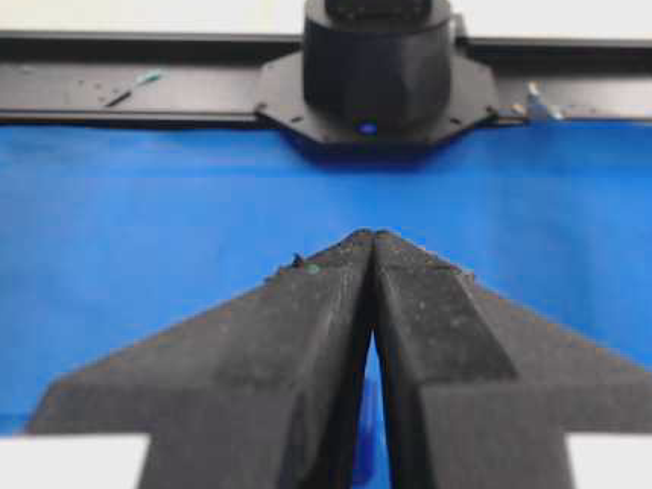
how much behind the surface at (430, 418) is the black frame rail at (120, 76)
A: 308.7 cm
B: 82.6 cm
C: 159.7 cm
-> B
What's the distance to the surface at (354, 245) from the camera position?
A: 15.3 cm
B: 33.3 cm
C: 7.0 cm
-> A
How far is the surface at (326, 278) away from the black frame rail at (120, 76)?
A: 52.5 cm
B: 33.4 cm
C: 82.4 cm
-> C
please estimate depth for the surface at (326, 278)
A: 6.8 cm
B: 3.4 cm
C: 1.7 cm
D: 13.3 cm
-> D
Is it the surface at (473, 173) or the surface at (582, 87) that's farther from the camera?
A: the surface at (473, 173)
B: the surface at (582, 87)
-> B
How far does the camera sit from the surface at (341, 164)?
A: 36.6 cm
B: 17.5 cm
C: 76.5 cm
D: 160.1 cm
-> C
